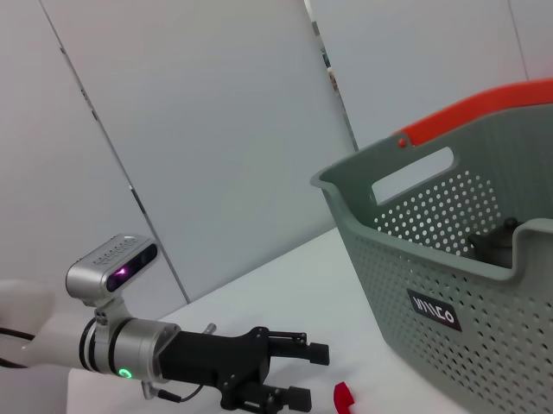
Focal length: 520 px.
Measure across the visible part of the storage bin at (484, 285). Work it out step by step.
True span ≈ 27.9 cm
Edges: (432, 116), (432, 384)
Span in pixels = 384 - 116 = 268 px
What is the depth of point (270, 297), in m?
0.772
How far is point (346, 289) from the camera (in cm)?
70.0
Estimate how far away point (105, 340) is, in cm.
48.4
